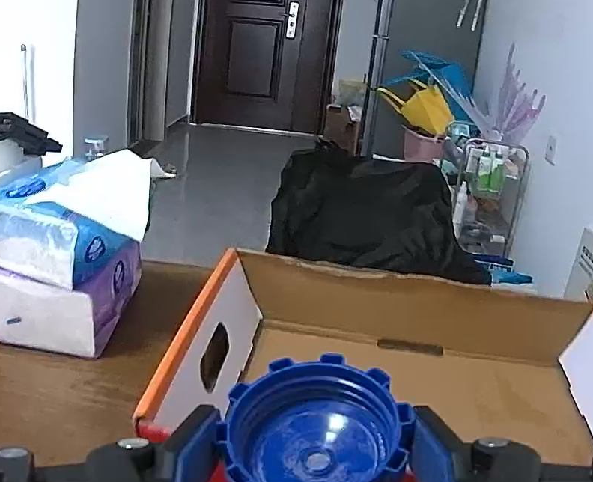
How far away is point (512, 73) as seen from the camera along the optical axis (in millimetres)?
2214

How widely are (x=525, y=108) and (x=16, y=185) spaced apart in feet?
6.63

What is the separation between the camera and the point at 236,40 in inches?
177.12

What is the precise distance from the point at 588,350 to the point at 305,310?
0.25m

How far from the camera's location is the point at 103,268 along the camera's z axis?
0.43 metres

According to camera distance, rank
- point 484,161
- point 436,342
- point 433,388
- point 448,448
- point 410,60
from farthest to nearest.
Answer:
point 410,60 → point 484,161 → point 436,342 → point 433,388 → point 448,448

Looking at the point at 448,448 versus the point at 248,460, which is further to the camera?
the point at 248,460

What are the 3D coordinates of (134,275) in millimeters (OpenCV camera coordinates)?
(-151, 31, 508)

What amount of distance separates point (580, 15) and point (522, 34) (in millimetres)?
597

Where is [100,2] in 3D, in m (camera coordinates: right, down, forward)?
(-1.032, -1.267, 2.642)

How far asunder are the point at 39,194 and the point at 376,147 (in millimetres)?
2749

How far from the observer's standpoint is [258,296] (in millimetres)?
483

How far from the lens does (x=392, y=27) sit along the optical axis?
2792 mm

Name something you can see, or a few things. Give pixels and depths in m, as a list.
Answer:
- cardboard box (470,382): 0.444 m

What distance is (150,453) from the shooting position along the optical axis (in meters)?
0.11

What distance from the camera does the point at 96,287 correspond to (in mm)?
413

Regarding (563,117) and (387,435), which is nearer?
(387,435)

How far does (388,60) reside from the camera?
283.5cm
